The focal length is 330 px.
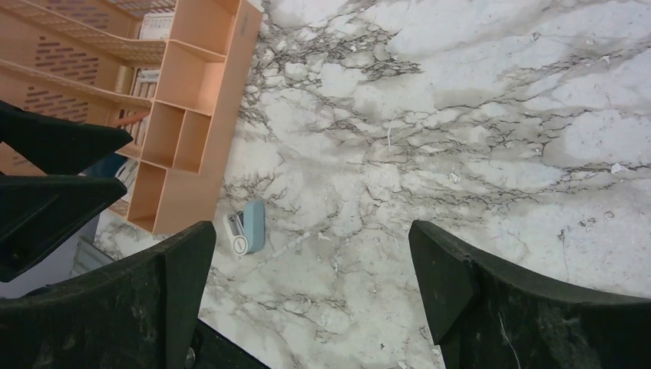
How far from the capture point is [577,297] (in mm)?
63

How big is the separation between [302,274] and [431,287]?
287 millimetres

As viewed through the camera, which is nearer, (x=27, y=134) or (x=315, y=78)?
(x=27, y=134)

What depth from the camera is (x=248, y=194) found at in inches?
17.70

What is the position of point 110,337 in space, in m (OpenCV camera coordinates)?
(-0.050, 0.035, 0.076)

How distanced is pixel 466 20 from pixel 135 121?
1.802 feet

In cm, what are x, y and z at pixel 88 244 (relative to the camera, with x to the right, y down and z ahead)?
(-47.0, 11.2, 64.7)

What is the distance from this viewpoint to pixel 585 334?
5.2 cm

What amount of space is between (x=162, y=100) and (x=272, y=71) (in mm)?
151

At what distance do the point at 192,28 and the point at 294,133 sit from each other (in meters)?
0.208

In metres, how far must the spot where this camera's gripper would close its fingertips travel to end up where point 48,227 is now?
0.186

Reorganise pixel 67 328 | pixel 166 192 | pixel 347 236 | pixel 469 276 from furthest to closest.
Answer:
pixel 166 192
pixel 347 236
pixel 469 276
pixel 67 328

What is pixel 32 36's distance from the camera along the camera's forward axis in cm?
50.3

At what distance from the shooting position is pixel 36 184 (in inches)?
7.85

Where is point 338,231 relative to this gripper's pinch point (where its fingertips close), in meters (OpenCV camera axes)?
(0.018, 0.032, 0.228)

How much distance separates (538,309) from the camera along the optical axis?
0.205 ft

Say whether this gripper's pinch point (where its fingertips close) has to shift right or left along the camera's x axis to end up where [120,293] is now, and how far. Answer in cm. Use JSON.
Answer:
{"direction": "left", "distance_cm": 4.3}

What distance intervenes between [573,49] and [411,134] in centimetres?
15.3

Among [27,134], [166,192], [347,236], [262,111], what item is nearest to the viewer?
[27,134]

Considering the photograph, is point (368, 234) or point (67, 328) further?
point (368, 234)

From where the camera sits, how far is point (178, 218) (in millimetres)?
429

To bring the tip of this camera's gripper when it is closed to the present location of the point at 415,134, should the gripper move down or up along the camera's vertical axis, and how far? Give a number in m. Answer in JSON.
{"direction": "up", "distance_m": 0.073}

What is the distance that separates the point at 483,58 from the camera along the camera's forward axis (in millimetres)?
318

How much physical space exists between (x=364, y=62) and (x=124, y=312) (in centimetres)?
35.9

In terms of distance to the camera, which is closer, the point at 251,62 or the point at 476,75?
the point at 476,75

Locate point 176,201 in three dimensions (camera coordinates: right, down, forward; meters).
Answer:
(-0.191, 0.019, 0.419)

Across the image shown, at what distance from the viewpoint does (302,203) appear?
1.327 feet
